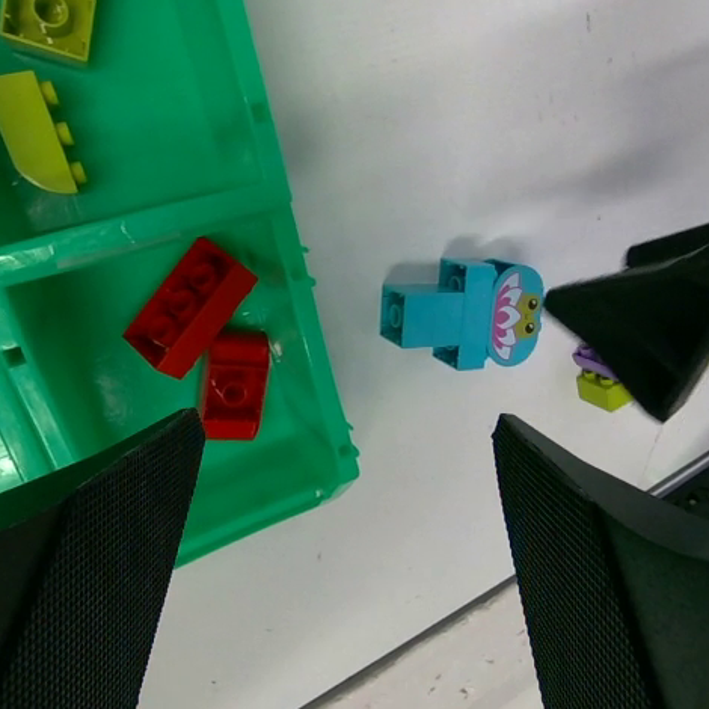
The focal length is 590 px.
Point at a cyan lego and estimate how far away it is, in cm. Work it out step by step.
Position in the image: (480, 313)
Edge pixels: (462, 260), (462, 368)
Size in the image = 368 - 260 = 108 px
True size ≈ 6.4 cm
Distance = focal length * true size / size in the image = 590 * 6.4 / 108 = 35.0 cm
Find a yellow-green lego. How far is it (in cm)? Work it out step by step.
Position in the image: (20, 101)
Edge pixels: (6, 144), (64, 122)
Size in the image = sqrt((64 - 6)^2 + (144 - 122)^2) = 62 px
True size ≈ 2.3 cm
Distance = focal length * true size / size in the image = 590 * 2.3 / 62 = 21.9 cm
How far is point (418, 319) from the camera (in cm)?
33.4
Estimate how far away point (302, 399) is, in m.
0.297
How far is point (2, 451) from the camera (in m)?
0.289
